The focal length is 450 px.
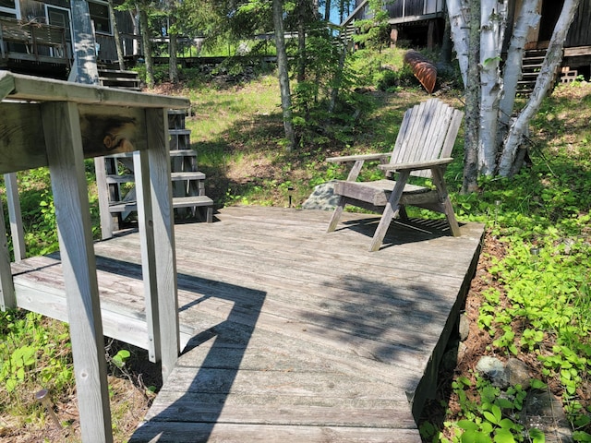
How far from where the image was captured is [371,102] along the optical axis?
8258 mm

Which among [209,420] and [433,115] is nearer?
[209,420]

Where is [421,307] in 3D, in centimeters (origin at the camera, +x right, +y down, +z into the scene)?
(73, 50, 257)

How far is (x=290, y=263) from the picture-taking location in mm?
3309

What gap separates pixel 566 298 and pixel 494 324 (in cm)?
50

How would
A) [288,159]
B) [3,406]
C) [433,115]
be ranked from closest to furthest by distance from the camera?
[3,406] → [433,115] → [288,159]

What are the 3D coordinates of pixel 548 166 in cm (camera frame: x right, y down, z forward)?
(311, -68, 549)

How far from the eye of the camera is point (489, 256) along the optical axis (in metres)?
3.87

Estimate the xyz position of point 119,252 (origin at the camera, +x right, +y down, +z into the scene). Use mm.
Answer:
(-1424, 250, 3611)

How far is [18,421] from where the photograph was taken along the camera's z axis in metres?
2.80

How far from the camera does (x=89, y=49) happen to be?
519cm

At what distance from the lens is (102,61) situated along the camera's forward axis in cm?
1445

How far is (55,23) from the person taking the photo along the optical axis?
15.2 metres

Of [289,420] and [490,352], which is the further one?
[490,352]

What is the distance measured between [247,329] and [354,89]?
34.2 feet

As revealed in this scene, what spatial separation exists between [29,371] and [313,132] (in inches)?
236

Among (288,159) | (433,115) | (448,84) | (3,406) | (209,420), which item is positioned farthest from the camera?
(448,84)

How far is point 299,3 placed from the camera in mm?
7680

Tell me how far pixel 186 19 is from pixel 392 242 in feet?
34.6

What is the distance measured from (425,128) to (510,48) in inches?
71.6

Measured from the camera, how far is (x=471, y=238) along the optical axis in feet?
12.6

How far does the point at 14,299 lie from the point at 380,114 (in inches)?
307

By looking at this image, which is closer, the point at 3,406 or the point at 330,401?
the point at 330,401
